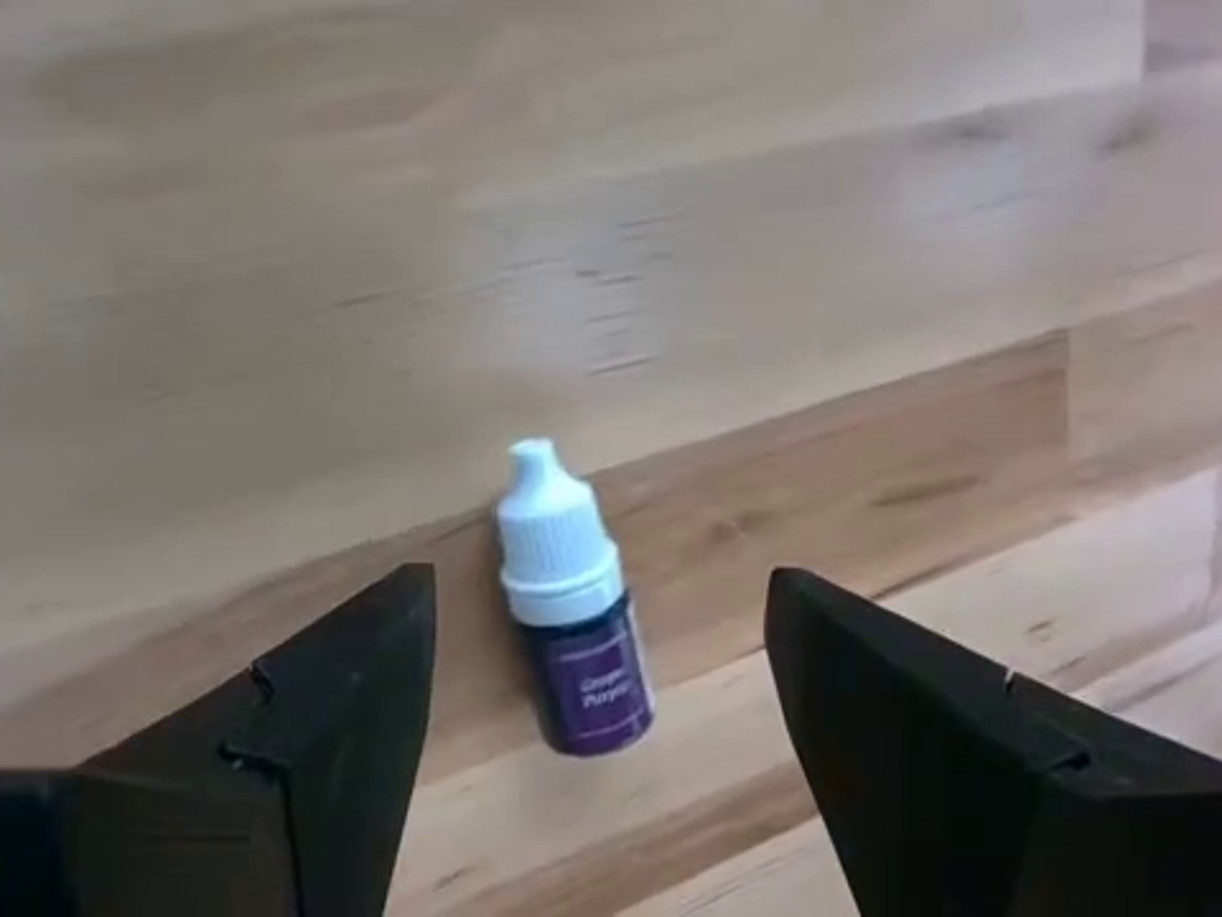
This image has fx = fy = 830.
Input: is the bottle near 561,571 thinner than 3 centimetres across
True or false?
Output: True.
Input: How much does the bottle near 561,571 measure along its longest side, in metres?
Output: 0.055
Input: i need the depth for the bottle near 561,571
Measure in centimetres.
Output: 13.0
